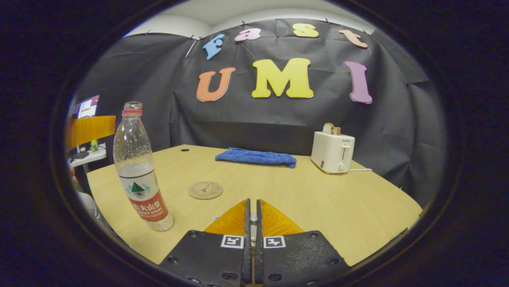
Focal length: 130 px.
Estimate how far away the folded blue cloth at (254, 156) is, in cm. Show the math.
Real size: about 34.9 cm
Opposite edges: (220, 153), (296, 161)
Size in the image = sqrt((296 - 220)^2 + (161 - 153)^2) = 76 px
Distance = focal length * real size / size in the image = 130 * 34.9 / 76 = 59.7 cm
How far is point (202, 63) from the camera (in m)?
0.793
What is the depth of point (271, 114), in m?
0.672
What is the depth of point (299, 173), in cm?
43.9
